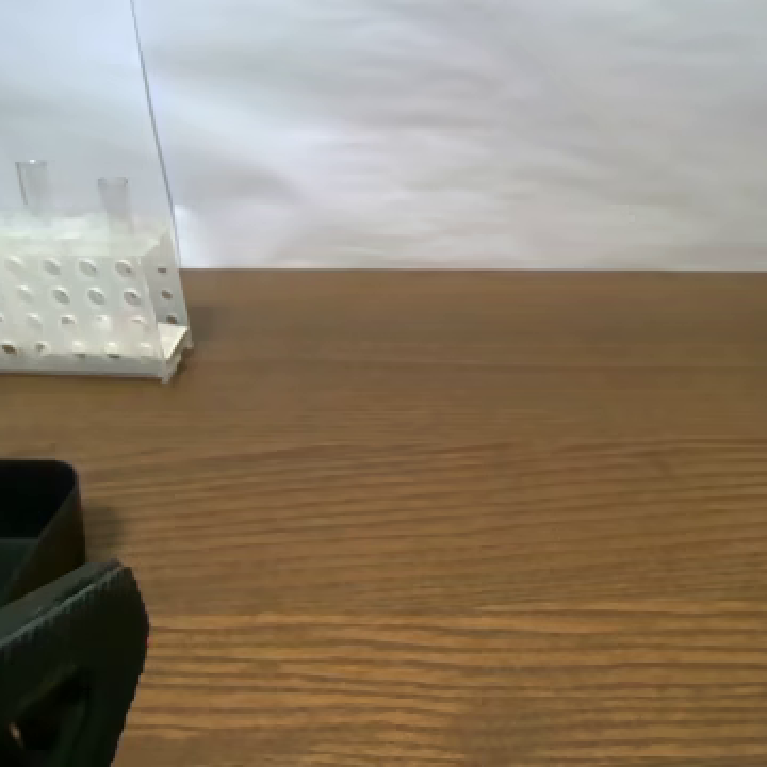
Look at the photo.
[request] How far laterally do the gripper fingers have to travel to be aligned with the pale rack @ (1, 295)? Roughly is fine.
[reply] 32 cm to the left
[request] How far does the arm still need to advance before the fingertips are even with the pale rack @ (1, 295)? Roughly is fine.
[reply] 30 cm
